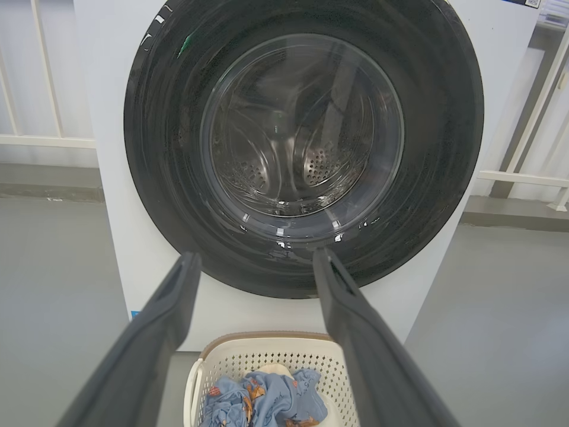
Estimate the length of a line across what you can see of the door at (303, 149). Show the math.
True size ≈ 44.7 cm
Endpoints: (125, 149), (479, 149)
Apparent size = 479 − 125 = 354 px
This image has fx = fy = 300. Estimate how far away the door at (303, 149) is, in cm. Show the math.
Distance = focal length × true size ÷ apparent size = 300 × 44.7 ÷ 354 = 37.9 cm
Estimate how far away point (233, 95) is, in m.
0.395
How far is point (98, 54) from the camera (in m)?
0.353
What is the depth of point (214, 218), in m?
0.446
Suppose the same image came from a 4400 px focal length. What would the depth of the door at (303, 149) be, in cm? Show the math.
Distance = focal length × true size ÷ apparent size = 4400 × 44.7 ÷ 354 = 555.6 cm
